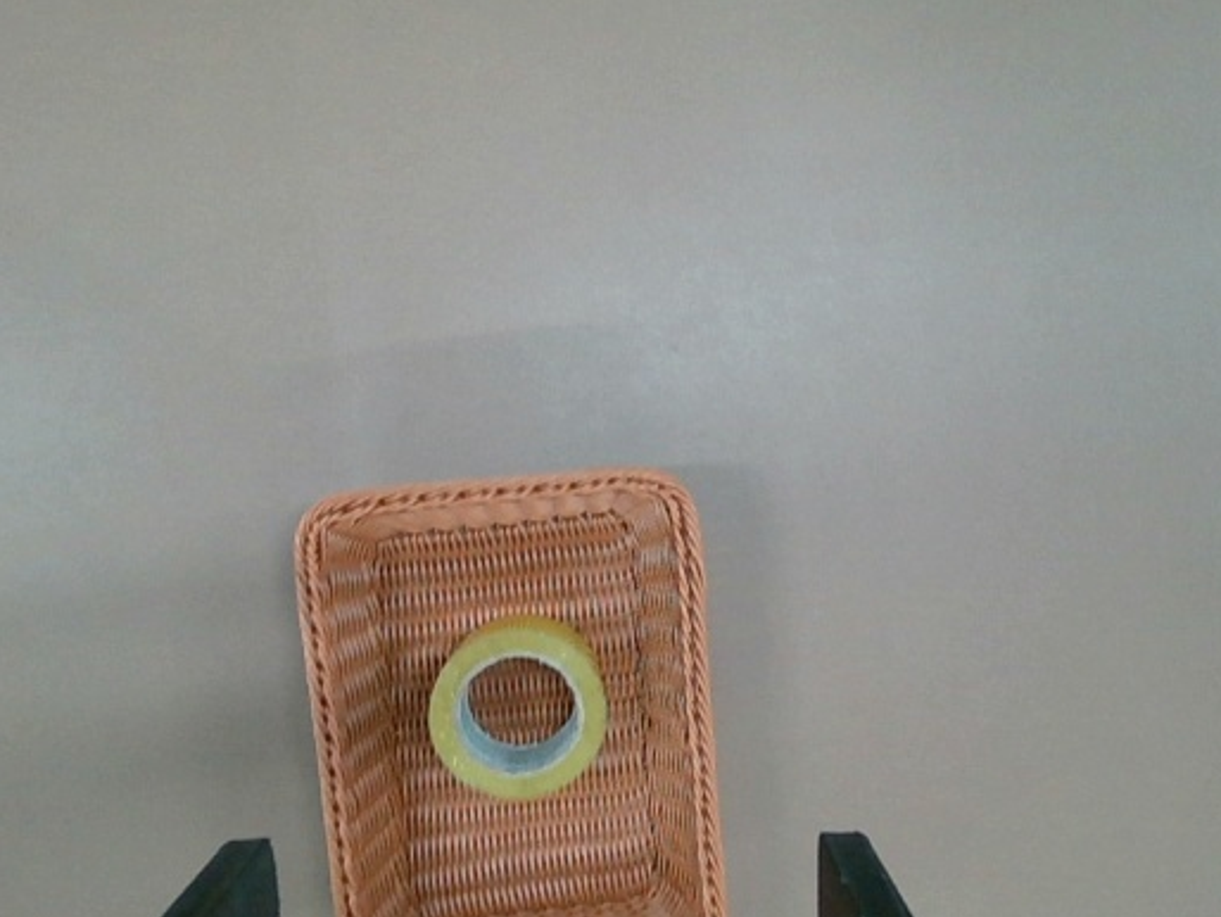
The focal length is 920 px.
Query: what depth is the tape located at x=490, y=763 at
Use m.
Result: roughly 0.583 m
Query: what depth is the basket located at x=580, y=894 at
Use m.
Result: roughly 0.631 m
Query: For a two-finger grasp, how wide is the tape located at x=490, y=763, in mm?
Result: roughly 110 mm
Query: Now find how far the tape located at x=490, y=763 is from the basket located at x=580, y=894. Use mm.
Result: roughly 127 mm
